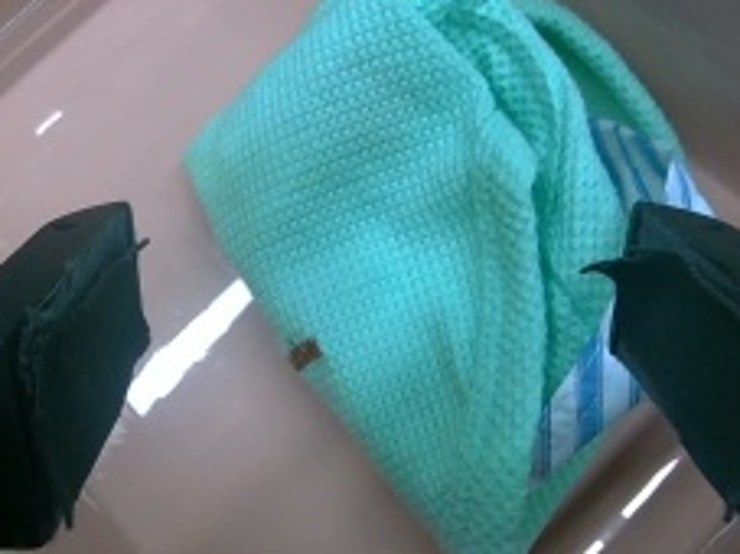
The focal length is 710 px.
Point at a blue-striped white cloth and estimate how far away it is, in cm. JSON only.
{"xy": [594, 395], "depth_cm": 12.8}
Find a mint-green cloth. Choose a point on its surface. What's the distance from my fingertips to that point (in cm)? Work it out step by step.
Where the fingertips would meet: pixel (392, 270), depth ≈ 11.2 cm
Mint-green cloth: pixel (402, 184), depth ≈ 15.8 cm
Ahead = object depth - fingertip depth = 15.8 - 11.2 = 4.6 cm
Right of the fingertips ≈ 0.6 cm
Down from the fingertips ≈ -1.8 cm
Straight-line distance = sqrt(ahead^2 + right^2 + down^2) = sqrt(4.6^2 + 0.6^2 + (-1.8)^2) = 5.0 cm
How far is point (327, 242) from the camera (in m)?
0.159
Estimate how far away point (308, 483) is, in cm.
17.7
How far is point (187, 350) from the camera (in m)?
0.192
